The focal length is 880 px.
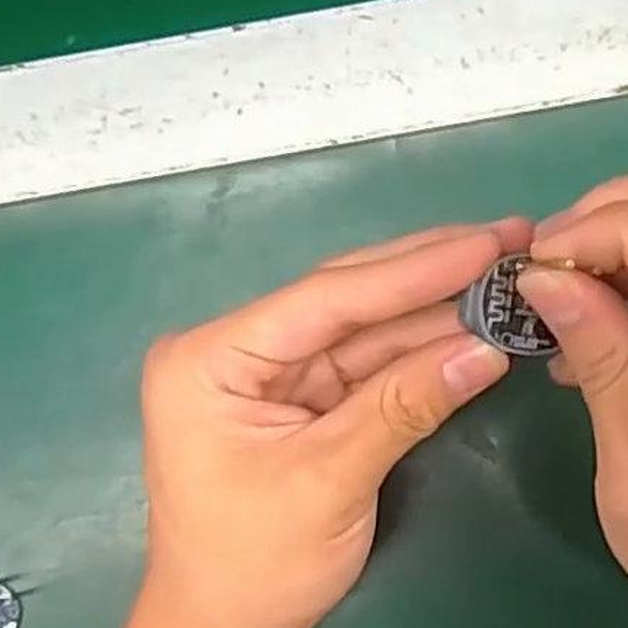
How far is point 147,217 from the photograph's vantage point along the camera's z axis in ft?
1.071

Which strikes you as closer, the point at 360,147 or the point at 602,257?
the point at 602,257

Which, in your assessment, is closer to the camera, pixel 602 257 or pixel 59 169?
pixel 602 257

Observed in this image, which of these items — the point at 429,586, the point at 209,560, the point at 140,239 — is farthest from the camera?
the point at 140,239

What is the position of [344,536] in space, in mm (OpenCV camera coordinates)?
(8, 56, 218)

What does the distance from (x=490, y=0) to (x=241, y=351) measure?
0.178 meters

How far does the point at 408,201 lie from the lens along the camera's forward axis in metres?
0.319

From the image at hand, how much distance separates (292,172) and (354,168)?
2.3 cm

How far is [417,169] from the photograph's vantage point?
316 mm

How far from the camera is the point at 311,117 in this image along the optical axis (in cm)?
32.2

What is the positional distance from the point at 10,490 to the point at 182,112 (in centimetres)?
15.1

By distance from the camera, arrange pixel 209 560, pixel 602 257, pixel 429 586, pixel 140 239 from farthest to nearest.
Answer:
pixel 140 239 → pixel 429 586 → pixel 209 560 → pixel 602 257

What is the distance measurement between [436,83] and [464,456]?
5.28 inches

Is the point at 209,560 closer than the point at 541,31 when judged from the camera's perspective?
Yes

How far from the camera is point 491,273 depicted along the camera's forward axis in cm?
21.0

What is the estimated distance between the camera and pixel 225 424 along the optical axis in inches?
8.48

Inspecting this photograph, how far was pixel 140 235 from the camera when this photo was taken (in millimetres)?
327

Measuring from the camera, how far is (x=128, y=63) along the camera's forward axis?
330 millimetres

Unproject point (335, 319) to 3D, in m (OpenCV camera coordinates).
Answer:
(0.006, 0.002, 0.214)

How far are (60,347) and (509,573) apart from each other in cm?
18.1

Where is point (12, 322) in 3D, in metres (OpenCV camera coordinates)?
(-0.109, 0.004, 0.331)

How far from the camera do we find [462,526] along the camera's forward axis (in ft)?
0.985

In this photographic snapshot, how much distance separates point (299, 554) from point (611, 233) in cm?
10.6
